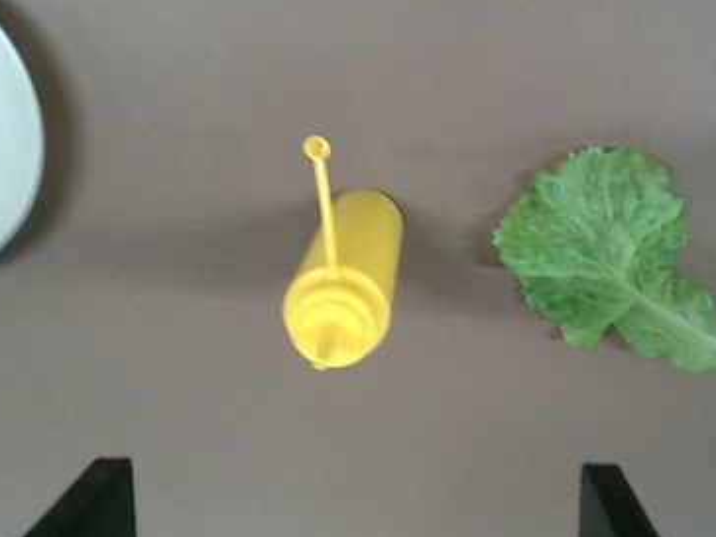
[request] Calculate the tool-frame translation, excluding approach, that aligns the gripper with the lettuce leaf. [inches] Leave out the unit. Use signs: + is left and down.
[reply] -4.8, -0.2
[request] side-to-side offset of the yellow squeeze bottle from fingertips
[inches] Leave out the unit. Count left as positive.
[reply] 0.8
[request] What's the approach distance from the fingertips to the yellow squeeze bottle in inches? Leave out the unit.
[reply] 6.5
